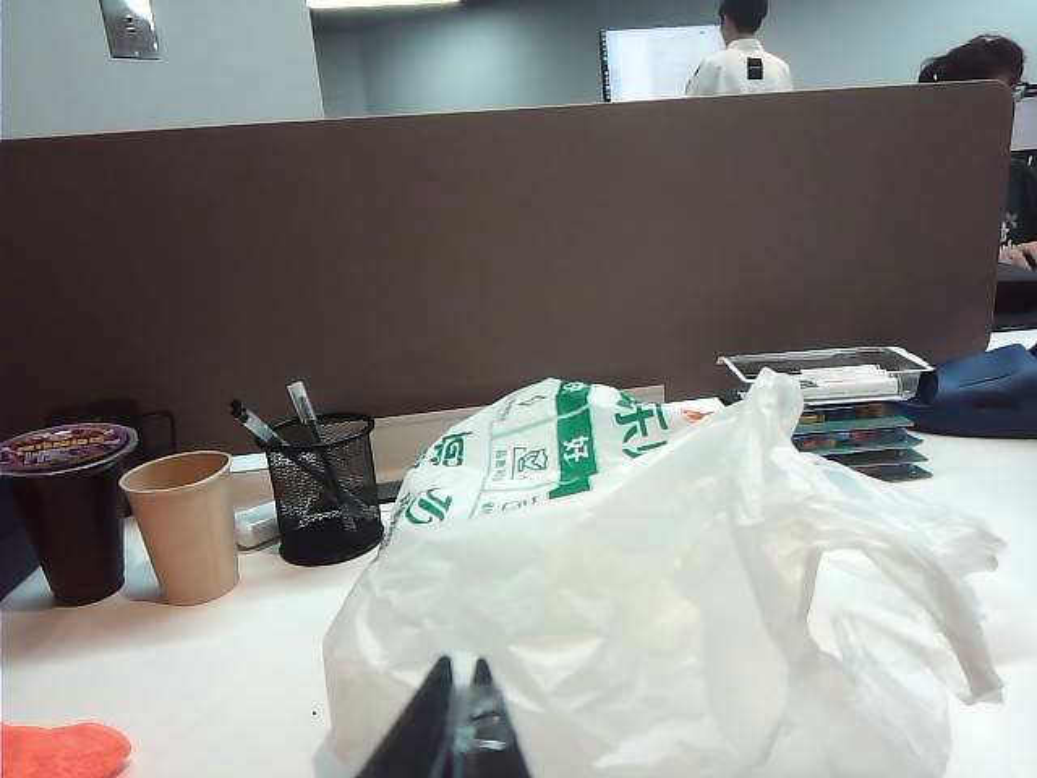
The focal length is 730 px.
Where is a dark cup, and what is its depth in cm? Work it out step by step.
Position in the image: (70, 511)
Endpoints: (70, 423), (70, 607)
Size in pixels = 607 - 423 = 184 px
Real size ≈ 13.3 cm
Depth = focal length × real size / size in pixels = 730 × 13.3 / 184 = 52.8 cm
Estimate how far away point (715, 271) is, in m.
0.792
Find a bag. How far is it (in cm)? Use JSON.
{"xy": [665, 602], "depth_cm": 33.2}
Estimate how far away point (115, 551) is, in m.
0.544
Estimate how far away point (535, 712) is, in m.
0.288
